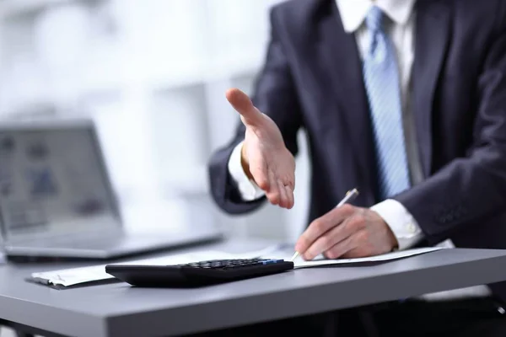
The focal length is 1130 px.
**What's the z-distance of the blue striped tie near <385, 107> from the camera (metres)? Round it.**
The camera is 1.9 meters from the blue striped tie near <385, 107>.

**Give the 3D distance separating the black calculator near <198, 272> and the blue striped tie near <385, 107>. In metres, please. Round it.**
About 0.7 meters apart.

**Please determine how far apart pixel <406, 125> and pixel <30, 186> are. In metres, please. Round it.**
Around 0.6 meters, point to point.

